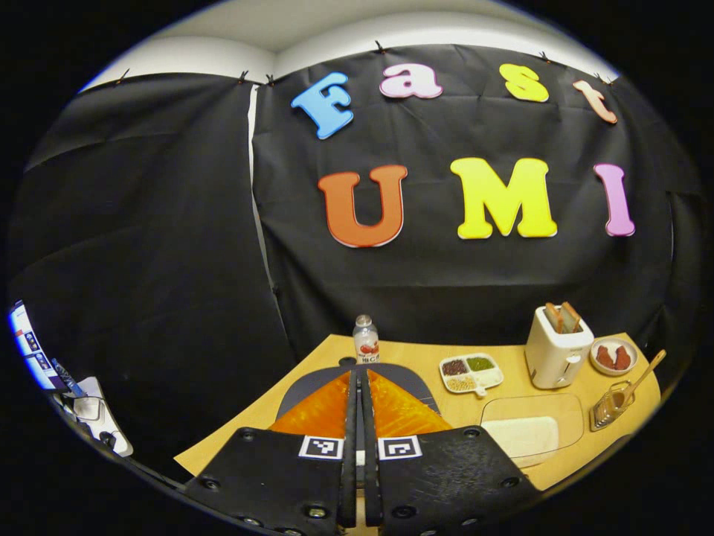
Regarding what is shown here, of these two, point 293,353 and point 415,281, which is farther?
point 293,353

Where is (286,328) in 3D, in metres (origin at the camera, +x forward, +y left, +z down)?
(0.985, 0.311, 0.302)

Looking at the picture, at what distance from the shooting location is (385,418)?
0.08 m

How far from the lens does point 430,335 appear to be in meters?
0.71

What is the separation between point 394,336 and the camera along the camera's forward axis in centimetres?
75.5

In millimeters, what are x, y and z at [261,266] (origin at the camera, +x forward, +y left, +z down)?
(886, 378, -8)

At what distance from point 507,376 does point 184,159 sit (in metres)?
1.17

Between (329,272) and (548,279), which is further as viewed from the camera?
(329,272)

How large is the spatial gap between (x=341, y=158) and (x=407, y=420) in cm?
82.8

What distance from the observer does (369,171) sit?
72.4 cm

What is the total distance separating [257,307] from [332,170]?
2.134ft

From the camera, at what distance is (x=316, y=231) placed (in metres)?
0.83

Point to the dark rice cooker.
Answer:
(309,380)

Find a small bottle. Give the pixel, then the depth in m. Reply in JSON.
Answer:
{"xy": [365, 340], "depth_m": 0.508}

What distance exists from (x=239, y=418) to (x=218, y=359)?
16.08 inches

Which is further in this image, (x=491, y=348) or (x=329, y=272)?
(x=329, y=272)

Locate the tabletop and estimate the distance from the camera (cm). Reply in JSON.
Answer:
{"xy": [413, 353], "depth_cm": 60.1}

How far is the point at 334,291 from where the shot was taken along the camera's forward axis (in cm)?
81.7

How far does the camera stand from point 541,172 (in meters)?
0.50

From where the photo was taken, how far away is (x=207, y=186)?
664 mm
